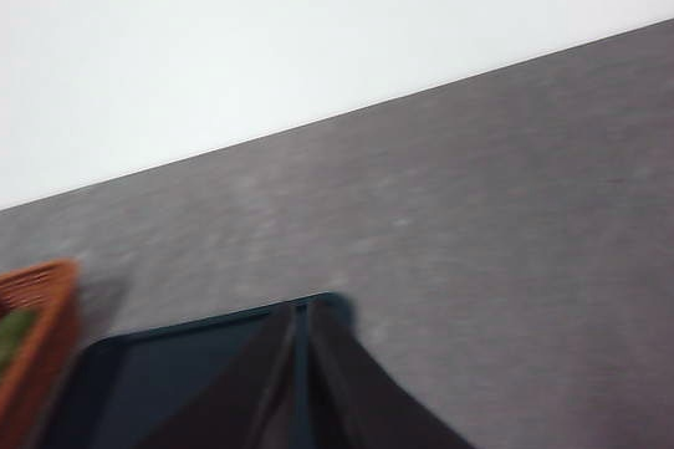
| side offset from the fingertips to the plate seen at (164, 384) | 4.3in left |
| the plate seen at (164, 384) offset from the gripper tips along pointing direction | 10.5in |
| Up or down in image to aim the gripper at the plate seen at (164, 384) | down |
